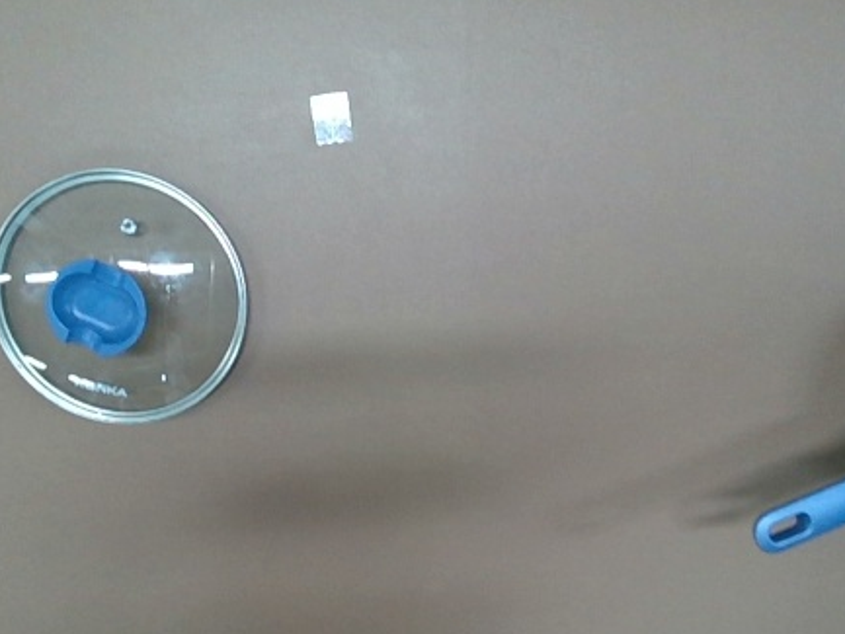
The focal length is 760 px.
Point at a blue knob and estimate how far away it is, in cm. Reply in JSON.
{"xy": [98, 307], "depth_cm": 46.2}
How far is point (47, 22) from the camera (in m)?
0.470
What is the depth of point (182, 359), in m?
0.524
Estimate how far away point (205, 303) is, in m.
0.515
